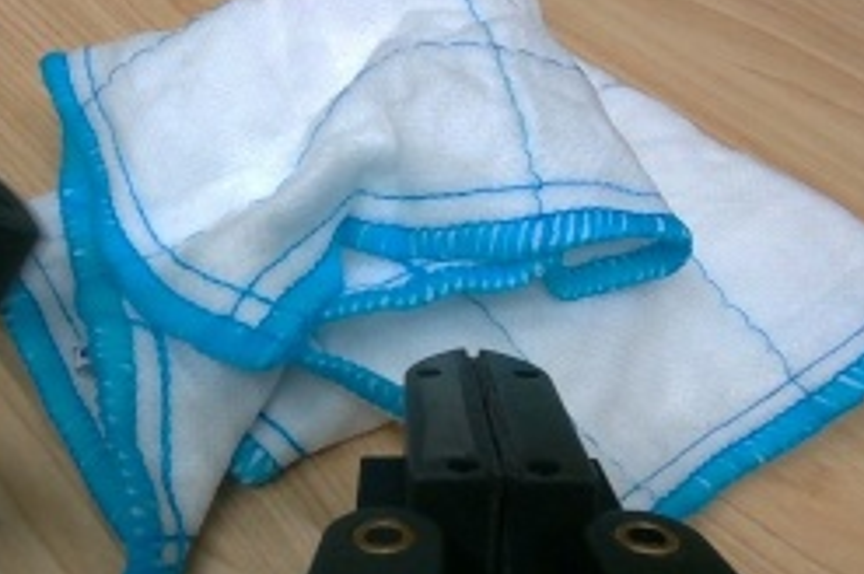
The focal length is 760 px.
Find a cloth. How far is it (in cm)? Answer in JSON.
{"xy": [362, 194], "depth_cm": 14.1}
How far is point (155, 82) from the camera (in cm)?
15.6
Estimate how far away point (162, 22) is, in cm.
21.5
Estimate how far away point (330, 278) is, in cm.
13.7
